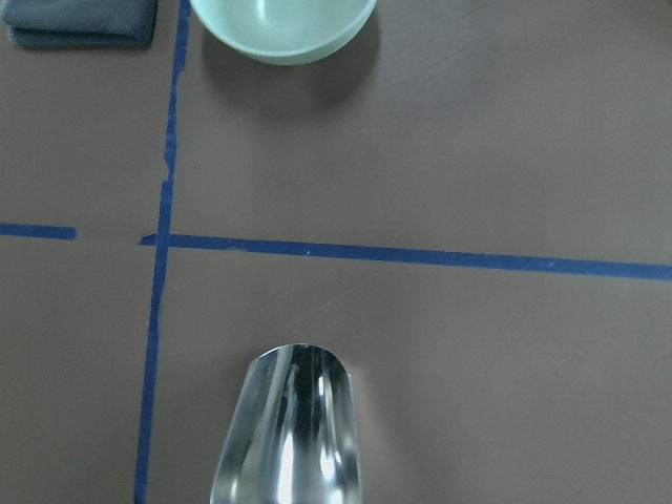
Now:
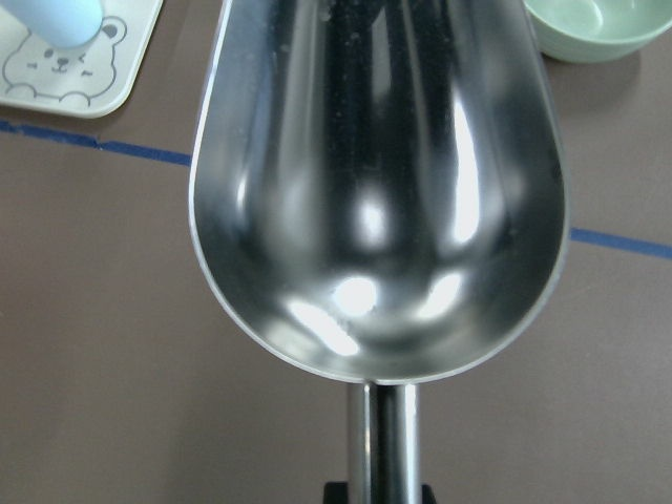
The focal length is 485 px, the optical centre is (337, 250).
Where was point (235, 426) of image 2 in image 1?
[29, 471]
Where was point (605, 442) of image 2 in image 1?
[346, 451]
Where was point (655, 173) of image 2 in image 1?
[394, 173]
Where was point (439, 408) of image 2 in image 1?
[197, 437]
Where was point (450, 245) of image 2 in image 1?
out of view
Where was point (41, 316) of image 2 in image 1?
out of view
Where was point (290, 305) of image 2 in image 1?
out of view
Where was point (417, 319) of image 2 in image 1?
out of view
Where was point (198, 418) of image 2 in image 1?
out of view
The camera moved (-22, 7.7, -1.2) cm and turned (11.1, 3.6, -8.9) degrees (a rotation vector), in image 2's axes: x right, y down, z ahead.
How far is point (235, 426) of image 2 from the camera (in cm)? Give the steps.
In image 1: (29, 471)
Lens distortion: small
Corrected for the turn = (29, 471) rotated by (-11.1, -3.6, 8.9) degrees = (-98, 547)
Disparity in x = -98 − 235 = -333 px
Pixels from centre = -98 − 337 = -435 px
Depth = (focal length × move right − pixels from centre × move ahead) ÷ disparity = (485 × (-22) − (-435) × (-1.2)) ÷ (-333) = (-10670 − 522) ÷ (-333) = -11192 ÷ (-333) = 33.6 cm
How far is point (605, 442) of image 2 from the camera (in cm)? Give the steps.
In image 1: (346, 451)
Lens distortion: small
Corrected for the turn = (346, 451) rotated by (-11.1, -3.6, 8.9) degrees = (272, 569)
Disparity in x = 272 − 605 = -333 px
Pixels from centre = 272 − 337 = -65 px
Depth = (focal length × move right − pixels from centre × move ahead) ÷ disparity = (485 × (-22) − (-65) × (-1.2)) ÷ (-333) = (-10670 − 78) ÷ (-333) = -10748 ÷ (-333) = 32.3 cm
